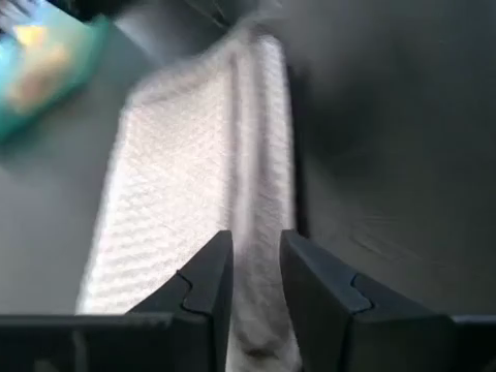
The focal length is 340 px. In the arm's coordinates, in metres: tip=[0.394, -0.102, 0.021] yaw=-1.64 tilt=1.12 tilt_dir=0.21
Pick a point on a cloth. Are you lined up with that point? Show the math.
Cloth: pixel (199, 181)
Where the gripper would land if lowered vertically: (290, 279)
Error right in the image ≈ -0.038 m
Error up in the image ≈ 0.060 m
Image right, in the arm's axes = (cos(yaw), sin(yaw)) = (cos(-1.64), sin(-1.64)) = (-0.069, -0.998)
Image up, in the arm's axes = (-sin(yaw), cos(yaw)) = (0.998, -0.069)
Move = error right × image right + error up × image up = -0.038 × (-0.069, -0.998) + 0.060 × (0.998, -0.069) = (0.063, 0.034) m
Target = tip + move = (0.394, -0.102) + (0.063, 0.034) = (0.457, -0.068) m
Distance to move = √(0.063² + 0.034²) = 0.072 m
Lined up (within 0.02 m)? 0.072 ≥ 0.02, so no
